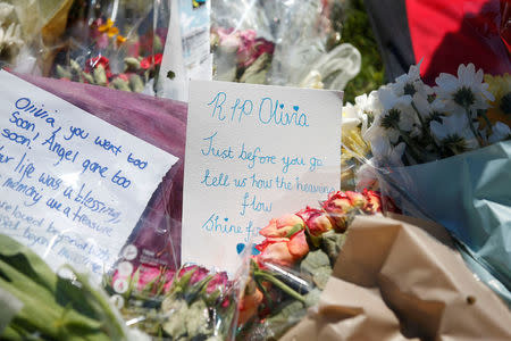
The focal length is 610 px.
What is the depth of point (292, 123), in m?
0.62
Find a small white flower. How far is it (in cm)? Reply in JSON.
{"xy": [463, 90], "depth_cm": 55.7}
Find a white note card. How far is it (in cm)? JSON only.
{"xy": [252, 163], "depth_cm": 61.3}
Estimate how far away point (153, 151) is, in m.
0.59
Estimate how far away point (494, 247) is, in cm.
51.2
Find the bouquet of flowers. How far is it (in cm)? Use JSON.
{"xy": [241, 56], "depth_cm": 77.6}
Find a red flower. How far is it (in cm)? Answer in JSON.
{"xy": [283, 250], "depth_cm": 51.7}
